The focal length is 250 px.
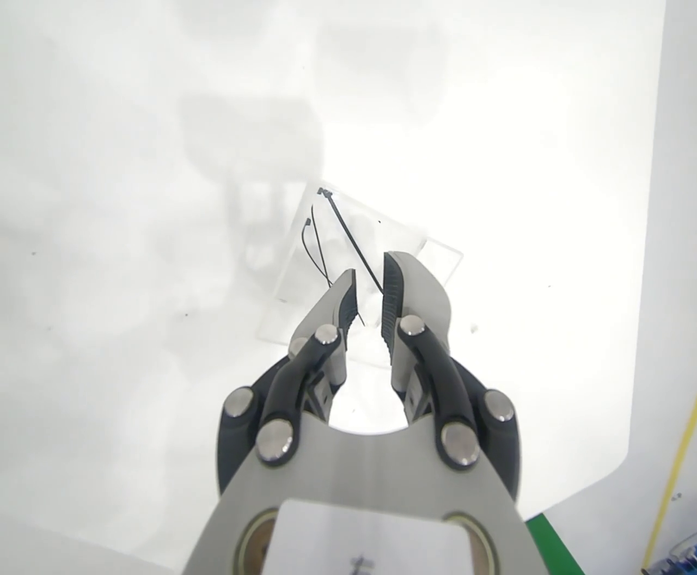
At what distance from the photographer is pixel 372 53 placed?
0.132 meters

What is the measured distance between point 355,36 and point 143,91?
0.109m

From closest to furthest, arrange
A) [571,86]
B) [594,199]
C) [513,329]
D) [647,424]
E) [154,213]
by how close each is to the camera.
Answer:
[154,213] → [571,86] → [594,199] → [513,329] → [647,424]

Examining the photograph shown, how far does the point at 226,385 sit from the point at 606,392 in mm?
440

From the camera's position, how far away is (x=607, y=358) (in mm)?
285

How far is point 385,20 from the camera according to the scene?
0.421ft

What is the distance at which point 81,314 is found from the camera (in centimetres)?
14.9

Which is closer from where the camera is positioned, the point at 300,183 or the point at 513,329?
the point at 300,183

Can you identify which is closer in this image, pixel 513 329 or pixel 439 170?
pixel 439 170

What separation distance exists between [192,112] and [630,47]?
0.903ft

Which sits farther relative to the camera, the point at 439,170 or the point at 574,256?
the point at 574,256

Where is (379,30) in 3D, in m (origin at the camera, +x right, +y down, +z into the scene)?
(0.005, -0.127, 0.129)

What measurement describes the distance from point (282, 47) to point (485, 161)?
13.8 cm

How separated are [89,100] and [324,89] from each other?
0.112 metres

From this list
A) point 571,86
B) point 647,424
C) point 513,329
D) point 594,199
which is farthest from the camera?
point 647,424

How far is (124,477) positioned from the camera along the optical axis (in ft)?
0.669

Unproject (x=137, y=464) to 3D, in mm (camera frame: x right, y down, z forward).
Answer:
(-193, 163, 201)

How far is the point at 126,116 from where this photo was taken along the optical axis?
0.392ft

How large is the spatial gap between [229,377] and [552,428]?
1.294 ft

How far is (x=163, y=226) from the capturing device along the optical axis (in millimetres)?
141

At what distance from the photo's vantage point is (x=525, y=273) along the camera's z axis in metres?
0.214

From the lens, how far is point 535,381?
10.85 inches

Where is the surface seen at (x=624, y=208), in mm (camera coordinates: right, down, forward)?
(218, -52, 208)
